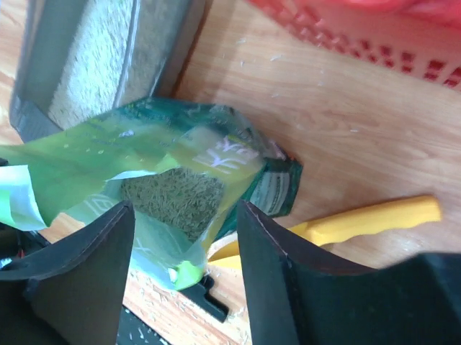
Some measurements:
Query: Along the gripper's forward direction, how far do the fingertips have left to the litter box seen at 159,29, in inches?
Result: Approximately 10.2 in.
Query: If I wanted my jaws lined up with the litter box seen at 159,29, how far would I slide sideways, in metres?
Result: Left: 0.023 m.
